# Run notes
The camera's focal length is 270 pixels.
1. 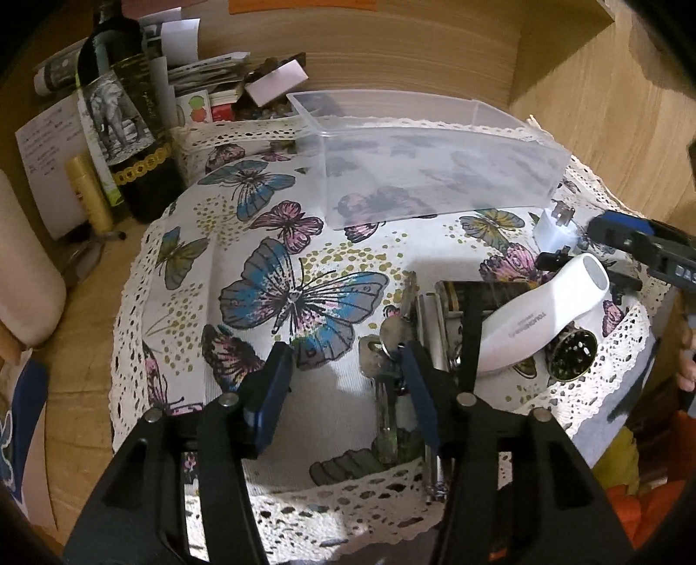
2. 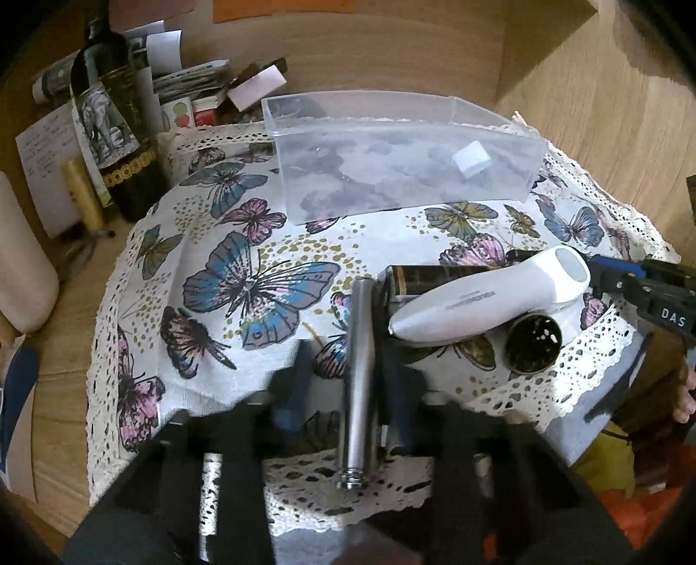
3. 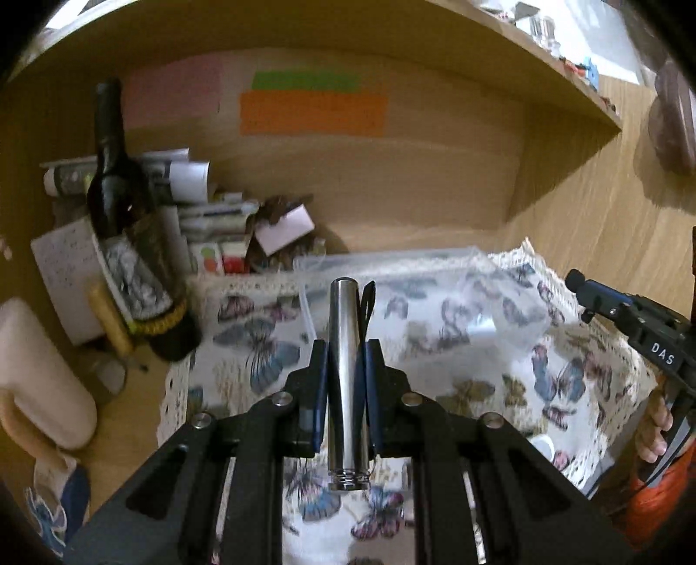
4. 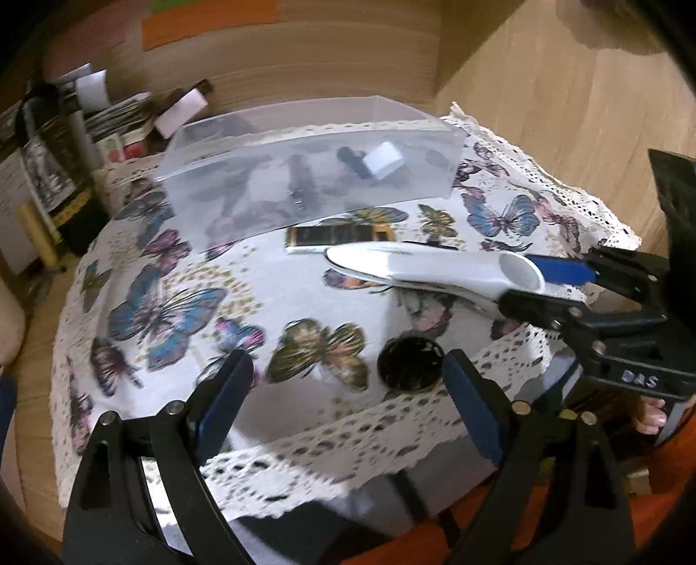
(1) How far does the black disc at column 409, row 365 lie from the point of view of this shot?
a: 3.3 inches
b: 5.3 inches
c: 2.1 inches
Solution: b: 5.3 inches
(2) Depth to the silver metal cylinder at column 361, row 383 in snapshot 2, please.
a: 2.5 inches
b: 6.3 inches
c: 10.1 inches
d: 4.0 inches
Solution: d: 4.0 inches
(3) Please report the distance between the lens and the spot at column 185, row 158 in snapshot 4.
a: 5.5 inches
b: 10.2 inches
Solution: b: 10.2 inches
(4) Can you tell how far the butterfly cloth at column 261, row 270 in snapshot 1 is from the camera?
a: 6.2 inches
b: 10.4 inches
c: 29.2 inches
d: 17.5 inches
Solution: a: 6.2 inches
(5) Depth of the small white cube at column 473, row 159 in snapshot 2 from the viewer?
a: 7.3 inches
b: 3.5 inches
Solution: a: 7.3 inches
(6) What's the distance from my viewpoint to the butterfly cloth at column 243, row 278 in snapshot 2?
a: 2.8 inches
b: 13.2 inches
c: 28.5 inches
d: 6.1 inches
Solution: d: 6.1 inches
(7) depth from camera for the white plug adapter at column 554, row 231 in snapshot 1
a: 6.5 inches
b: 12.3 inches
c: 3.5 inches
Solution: a: 6.5 inches
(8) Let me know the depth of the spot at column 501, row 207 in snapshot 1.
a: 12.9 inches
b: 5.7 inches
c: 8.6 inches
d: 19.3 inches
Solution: c: 8.6 inches
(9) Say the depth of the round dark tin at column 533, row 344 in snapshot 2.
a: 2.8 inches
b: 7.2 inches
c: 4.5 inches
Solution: c: 4.5 inches
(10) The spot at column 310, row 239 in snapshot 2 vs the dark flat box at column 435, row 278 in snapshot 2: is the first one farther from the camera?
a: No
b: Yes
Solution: b: Yes
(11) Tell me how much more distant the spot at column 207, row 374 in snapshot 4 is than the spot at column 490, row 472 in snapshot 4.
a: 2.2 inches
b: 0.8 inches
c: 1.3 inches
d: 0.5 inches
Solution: c: 1.3 inches
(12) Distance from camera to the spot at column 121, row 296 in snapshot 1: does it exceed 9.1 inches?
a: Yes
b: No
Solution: b: No
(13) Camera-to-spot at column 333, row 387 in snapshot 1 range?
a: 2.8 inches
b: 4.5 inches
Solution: b: 4.5 inches
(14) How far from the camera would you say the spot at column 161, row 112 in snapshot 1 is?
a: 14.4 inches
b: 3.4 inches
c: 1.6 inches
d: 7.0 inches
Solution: d: 7.0 inches
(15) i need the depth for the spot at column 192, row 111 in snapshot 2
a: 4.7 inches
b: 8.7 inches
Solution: b: 8.7 inches
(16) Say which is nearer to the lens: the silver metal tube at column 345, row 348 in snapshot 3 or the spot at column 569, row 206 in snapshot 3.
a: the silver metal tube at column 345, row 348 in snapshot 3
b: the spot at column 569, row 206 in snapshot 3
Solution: a: the silver metal tube at column 345, row 348 in snapshot 3
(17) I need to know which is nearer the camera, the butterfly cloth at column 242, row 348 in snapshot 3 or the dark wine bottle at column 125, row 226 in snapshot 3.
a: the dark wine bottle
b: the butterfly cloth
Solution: a: the dark wine bottle
